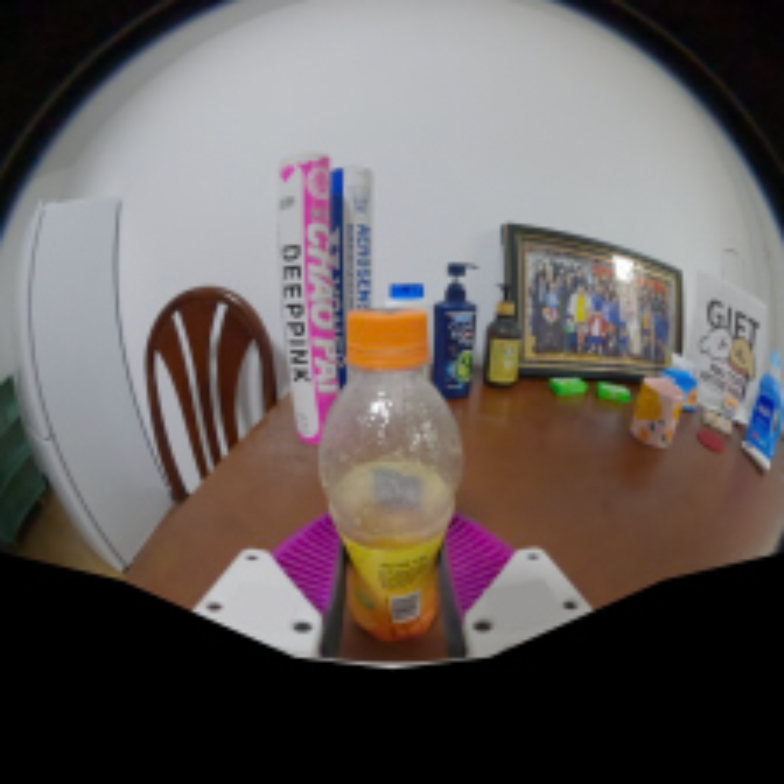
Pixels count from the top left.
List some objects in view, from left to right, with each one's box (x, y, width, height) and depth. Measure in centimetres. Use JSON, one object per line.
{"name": "brown wooden chair", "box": [147, 287, 129, 213], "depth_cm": 64.5}
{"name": "pink cylindrical tube", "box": [276, 154, 64, 290], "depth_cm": 31.4}
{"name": "blue toothpaste tube", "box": [329, 164, 45, 224], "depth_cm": 37.1}
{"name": "dark blue pump bottle", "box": [434, 262, 46, 137], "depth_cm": 49.9}
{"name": "brown pump bottle", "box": [483, 284, 39, 104], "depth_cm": 55.8}
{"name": "framed group photo", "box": [500, 224, 182, 158], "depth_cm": 61.3}
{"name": "green block", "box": [550, 378, 38, 18], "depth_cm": 56.6}
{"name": "green block", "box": [598, 382, 32, 20], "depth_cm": 54.2}

